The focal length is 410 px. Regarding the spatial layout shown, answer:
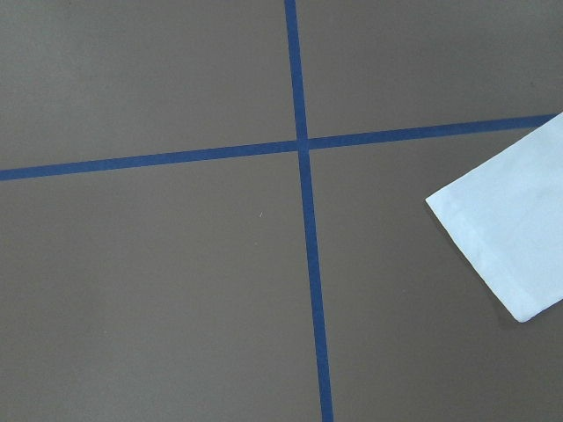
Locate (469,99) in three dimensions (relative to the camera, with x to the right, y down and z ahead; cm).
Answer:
(16.5, -10.0, 36.0)

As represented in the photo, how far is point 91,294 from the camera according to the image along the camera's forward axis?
1.235 feet

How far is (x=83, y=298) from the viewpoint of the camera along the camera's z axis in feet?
1.236

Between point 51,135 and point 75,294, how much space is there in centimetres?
15.1

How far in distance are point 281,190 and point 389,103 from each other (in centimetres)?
12.3

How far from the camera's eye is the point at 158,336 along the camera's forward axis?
371 mm

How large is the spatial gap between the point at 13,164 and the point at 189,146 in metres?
0.170

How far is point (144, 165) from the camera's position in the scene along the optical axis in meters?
0.377

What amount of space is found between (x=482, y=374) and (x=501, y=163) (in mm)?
183

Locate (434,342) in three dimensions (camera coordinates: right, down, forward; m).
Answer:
(0.132, 0.112, 0.355)

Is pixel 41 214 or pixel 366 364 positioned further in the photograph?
pixel 41 214

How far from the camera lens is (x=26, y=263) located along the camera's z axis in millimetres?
382

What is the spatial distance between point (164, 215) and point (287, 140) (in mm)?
132

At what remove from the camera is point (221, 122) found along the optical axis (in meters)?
0.374

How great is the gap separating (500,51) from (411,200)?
6.05 inches

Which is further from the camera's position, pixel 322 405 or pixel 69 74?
pixel 69 74

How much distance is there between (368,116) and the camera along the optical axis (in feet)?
1.200

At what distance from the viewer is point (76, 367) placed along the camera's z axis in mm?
375

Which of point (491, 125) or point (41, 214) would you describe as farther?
point (41, 214)

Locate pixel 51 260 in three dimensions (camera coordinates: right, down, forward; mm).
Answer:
(-214, 44, 380)

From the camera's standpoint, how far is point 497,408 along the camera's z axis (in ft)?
1.147
